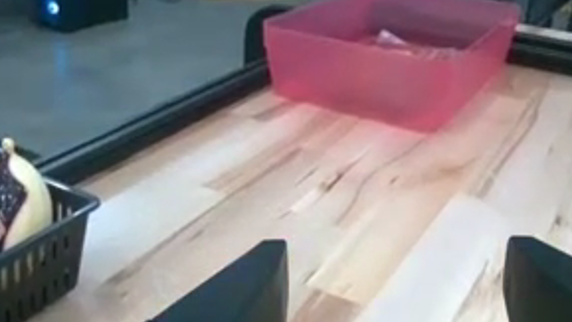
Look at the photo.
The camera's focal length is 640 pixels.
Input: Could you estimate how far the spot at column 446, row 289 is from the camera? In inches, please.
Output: 14.0 in
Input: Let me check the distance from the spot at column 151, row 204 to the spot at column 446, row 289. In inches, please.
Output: 7.9 in
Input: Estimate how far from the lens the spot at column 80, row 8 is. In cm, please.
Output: 326.2 cm
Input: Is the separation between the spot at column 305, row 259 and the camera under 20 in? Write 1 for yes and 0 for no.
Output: 1
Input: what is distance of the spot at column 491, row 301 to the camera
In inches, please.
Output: 13.6 in
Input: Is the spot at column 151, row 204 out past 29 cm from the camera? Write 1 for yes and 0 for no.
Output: 1
